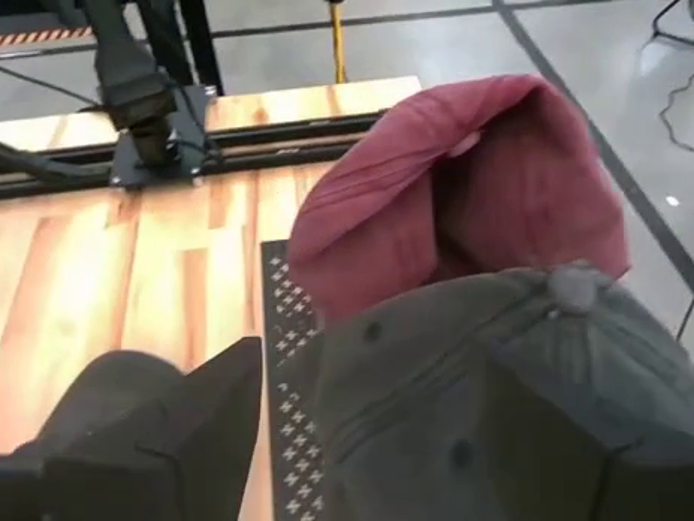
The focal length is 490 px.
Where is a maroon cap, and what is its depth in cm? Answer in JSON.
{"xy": [468, 192], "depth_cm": 24.5}
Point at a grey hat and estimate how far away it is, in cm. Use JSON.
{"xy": [392, 391], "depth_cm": 19.7}
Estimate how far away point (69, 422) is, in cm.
43.4
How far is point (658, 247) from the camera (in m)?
1.613
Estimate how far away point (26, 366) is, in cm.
51.4
